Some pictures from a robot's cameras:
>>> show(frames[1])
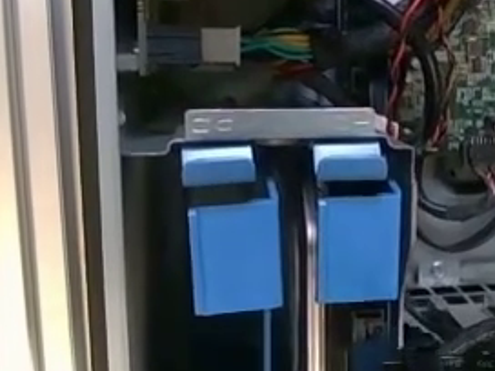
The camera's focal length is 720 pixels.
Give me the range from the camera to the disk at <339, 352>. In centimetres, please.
18.3 cm
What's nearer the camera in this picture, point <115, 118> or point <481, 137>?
point <115, 118>
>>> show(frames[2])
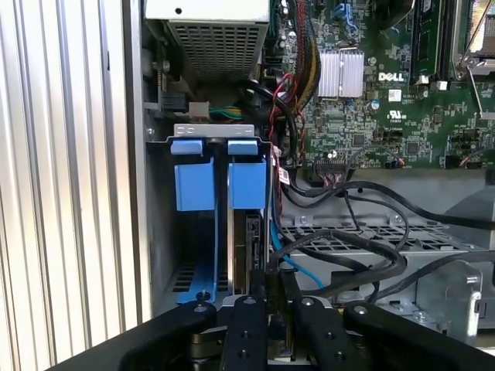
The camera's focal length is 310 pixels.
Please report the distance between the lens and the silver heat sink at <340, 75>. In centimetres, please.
29.6 cm
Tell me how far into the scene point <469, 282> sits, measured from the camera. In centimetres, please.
19.0 cm
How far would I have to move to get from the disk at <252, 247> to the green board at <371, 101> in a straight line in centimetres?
20.9 cm
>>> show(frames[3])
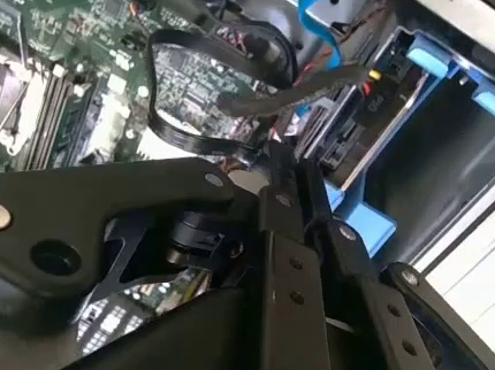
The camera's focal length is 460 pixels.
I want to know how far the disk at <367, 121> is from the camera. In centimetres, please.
19.4 cm
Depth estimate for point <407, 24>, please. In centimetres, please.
17.0 cm
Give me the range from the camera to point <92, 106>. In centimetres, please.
38.2 cm
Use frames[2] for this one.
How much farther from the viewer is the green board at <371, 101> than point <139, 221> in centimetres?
14.1 cm
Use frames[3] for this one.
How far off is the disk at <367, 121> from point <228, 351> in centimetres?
14.2 cm
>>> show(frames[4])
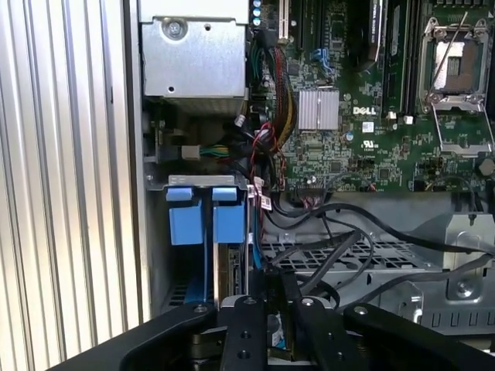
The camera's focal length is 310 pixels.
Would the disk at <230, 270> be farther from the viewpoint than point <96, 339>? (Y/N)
N
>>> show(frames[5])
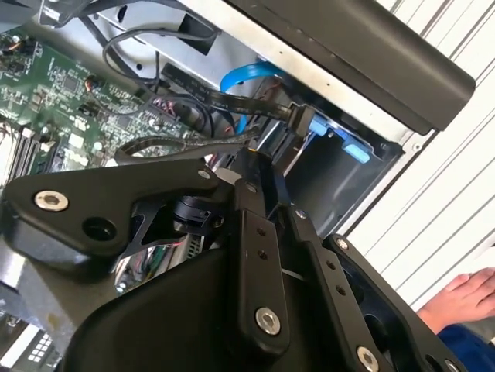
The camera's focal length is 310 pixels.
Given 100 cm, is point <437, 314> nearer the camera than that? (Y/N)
Y
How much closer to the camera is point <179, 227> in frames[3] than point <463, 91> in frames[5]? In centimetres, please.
5.0 cm
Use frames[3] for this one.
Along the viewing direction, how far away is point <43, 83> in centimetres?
38.2 cm
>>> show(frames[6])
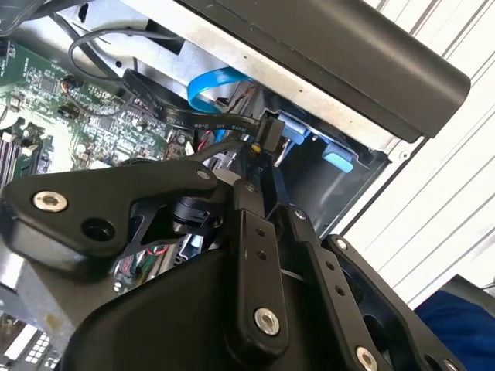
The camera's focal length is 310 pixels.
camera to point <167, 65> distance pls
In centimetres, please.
19.9 cm
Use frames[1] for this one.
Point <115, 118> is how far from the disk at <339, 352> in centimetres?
8.1 cm
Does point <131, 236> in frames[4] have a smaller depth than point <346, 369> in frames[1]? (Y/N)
N
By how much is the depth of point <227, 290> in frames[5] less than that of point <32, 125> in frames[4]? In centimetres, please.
26.3 cm
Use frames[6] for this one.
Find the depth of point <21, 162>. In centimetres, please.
29.9 cm
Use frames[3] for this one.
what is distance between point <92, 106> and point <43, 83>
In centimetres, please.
4.4 cm
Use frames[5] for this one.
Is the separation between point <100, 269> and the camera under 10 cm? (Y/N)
Y
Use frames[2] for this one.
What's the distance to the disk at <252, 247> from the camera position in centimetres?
18.3 cm
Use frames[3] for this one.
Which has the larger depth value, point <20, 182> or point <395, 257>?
point <395, 257>
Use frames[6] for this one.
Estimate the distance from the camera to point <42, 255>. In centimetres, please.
6.4 cm
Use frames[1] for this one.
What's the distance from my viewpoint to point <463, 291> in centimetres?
31.3 cm
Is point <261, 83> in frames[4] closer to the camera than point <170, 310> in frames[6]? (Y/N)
N
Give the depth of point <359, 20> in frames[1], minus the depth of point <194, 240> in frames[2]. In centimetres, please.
-7.3 cm
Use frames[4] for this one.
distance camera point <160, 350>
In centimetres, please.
9.0 cm
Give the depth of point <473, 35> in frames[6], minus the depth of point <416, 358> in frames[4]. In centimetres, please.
18.5 cm
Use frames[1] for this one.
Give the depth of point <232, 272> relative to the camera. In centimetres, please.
17.1 cm
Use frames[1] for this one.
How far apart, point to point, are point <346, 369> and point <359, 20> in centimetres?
12.3 cm
